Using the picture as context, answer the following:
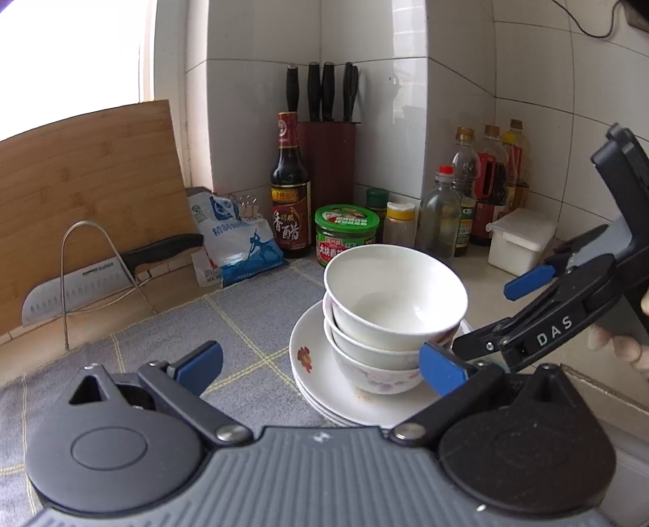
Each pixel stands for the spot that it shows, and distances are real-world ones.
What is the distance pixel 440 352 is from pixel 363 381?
116 millimetres

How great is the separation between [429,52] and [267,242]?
41.8cm

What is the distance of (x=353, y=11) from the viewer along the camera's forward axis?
16.95 inches

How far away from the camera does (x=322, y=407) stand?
0.21m

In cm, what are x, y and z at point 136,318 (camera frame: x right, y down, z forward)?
(-25.5, 6.7, 36.1)

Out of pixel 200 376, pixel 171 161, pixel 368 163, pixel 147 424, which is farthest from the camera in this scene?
pixel 368 163

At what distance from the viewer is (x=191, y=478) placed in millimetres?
40

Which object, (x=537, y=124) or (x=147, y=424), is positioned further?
(x=537, y=124)

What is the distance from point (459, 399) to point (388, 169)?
50.4 centimetres

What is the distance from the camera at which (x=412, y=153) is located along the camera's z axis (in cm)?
47.1

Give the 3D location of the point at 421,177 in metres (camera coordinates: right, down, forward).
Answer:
(0.171, -0.155, 0.477)

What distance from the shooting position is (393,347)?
0.619 feet

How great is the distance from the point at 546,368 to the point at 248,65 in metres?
0.58

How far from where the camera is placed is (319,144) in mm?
485

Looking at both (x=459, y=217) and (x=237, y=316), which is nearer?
(x=237, y=316)

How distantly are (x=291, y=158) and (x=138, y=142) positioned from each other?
244 millimetres

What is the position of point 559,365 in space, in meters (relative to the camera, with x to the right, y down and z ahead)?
(0.298, 0.119, 0.275)

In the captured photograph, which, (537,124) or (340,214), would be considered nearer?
(340,214)

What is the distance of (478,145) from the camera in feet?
1.77

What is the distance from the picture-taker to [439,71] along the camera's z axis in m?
0.41

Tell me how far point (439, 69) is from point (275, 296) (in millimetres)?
465

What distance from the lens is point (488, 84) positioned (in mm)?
574

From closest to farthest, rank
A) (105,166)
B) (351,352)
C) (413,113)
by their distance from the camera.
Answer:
(351,352) → (105,166) → (413,113)
